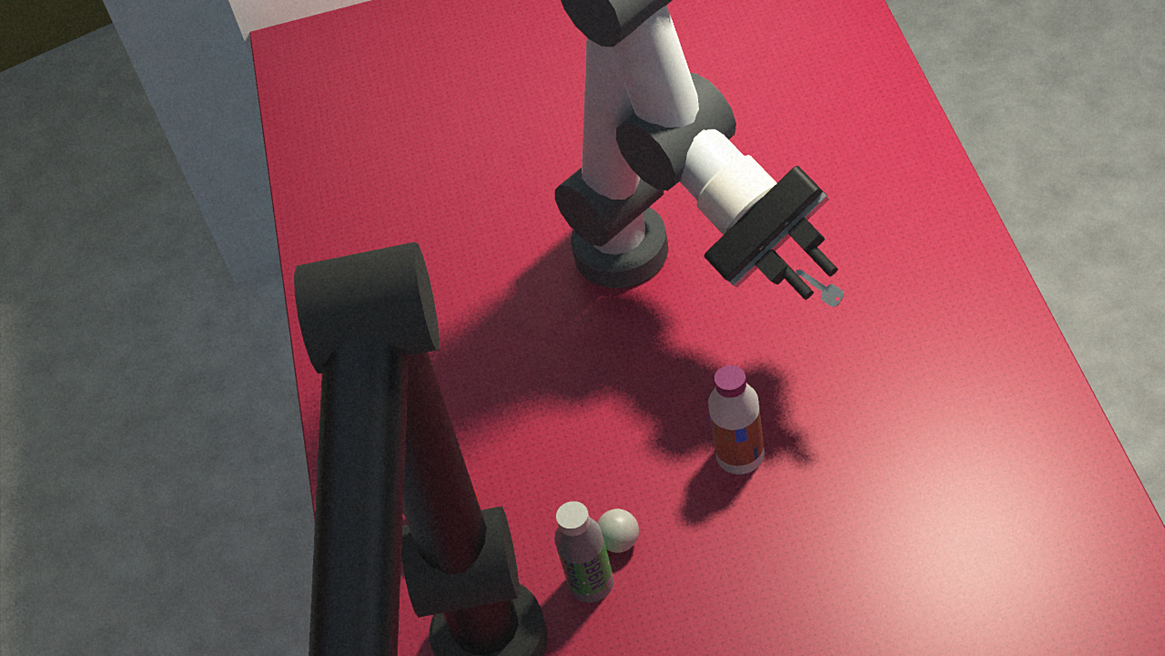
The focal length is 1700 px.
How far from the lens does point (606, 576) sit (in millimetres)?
1642

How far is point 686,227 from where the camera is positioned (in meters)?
1.954

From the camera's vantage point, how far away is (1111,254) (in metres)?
2.829

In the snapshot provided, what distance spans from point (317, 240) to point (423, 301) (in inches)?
31.58

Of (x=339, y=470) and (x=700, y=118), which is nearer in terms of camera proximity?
(x=339, y=470)

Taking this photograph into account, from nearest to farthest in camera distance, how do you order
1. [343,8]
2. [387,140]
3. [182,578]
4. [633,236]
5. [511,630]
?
1. [511,630]
2. [633,236]
3. [387,140]
4. [343,8]
5. [182,578]

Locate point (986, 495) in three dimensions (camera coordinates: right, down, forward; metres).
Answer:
(0.397, 0.164, 1.670)

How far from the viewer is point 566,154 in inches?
81.05

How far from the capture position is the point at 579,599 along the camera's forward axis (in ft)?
5.450

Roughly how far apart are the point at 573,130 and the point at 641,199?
0.272 metres

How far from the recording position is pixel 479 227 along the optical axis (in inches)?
78.87

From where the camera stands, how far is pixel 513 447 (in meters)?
1.792

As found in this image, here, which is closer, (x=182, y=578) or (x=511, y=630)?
(x=511, y=630)

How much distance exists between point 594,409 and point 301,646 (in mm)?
976

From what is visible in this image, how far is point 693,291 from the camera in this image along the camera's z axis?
74.48 inches

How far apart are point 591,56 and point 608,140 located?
120 mm

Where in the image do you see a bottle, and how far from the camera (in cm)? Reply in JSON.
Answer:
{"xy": [582, 553], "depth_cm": 159.3}

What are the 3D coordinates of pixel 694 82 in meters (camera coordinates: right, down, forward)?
(0.112, -0.244, 1.689)
